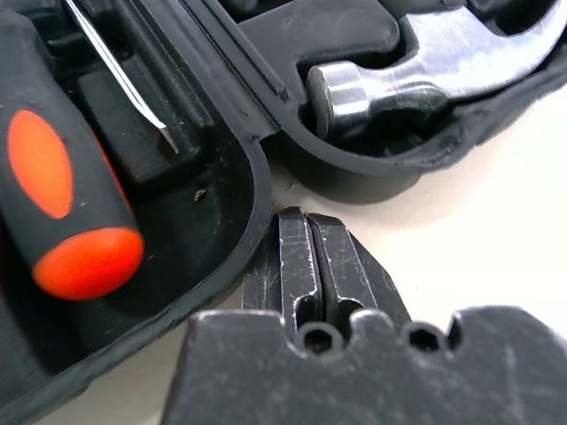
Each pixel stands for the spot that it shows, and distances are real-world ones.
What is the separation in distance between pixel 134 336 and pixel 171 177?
50mm

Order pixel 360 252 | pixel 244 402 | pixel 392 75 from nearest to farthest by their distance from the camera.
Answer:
pixel 244 402, pixel 360 252, pixel 392 75

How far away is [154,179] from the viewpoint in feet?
0.33

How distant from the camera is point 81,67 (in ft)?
0.37

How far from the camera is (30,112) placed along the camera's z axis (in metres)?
0.09

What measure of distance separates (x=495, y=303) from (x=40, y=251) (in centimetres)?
11.0

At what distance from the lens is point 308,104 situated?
9.8 centimetres

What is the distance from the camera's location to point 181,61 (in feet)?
0.33

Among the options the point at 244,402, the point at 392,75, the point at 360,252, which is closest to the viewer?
the point at 244,402

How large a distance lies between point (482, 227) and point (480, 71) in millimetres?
46

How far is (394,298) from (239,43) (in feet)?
0.27

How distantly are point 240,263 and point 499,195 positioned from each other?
9.0 centimetres

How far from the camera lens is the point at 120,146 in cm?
10.0

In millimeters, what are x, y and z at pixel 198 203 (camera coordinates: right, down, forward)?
(-26, -2, 110)

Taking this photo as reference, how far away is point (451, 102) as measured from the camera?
9.8 cm

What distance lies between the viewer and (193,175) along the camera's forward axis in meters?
0.11

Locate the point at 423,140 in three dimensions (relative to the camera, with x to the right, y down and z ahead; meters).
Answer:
(0.042, -0.021, 0.103)

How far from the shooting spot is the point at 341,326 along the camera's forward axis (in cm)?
6.3

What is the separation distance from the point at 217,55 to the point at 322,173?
0.152ft

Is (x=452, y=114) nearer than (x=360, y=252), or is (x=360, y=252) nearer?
(x=360, y=252)

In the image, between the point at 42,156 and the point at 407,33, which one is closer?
the point at 42,156

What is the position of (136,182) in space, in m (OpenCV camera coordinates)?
(-0.040, -0.008, 0.098)

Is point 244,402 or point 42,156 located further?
point 42,156
